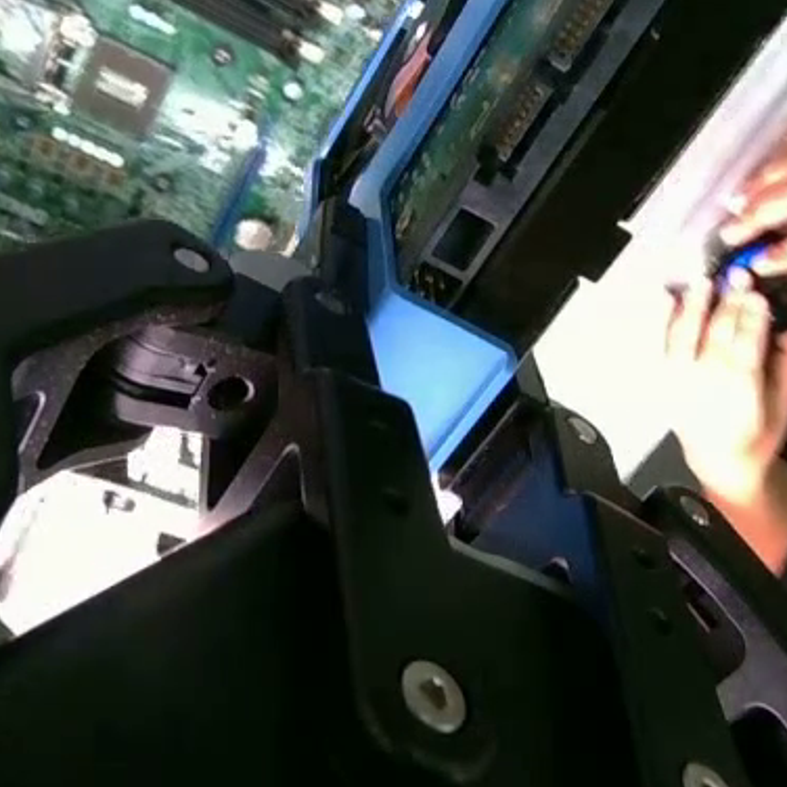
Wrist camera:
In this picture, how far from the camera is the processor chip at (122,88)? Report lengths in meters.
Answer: Around 0.412 meters.
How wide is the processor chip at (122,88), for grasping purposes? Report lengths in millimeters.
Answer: Something like 39 millimeters.
